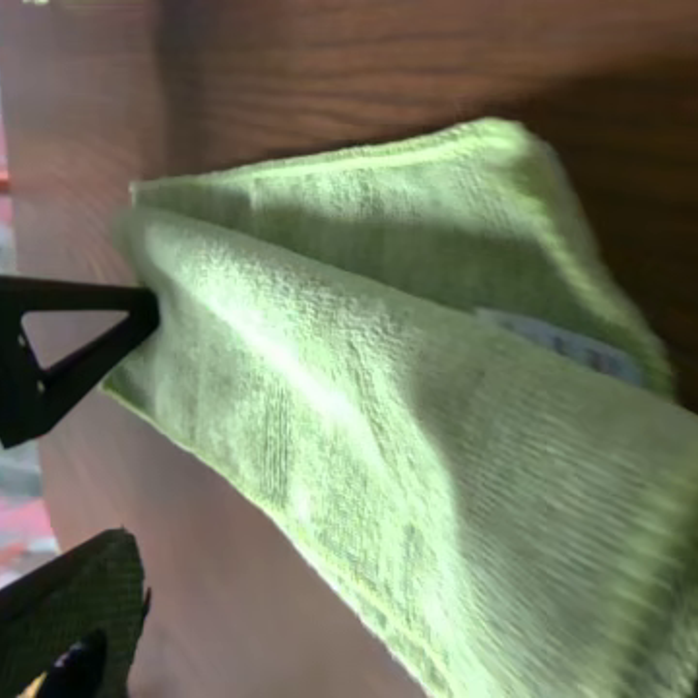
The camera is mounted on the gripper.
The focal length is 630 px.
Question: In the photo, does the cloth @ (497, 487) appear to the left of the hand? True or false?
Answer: False.

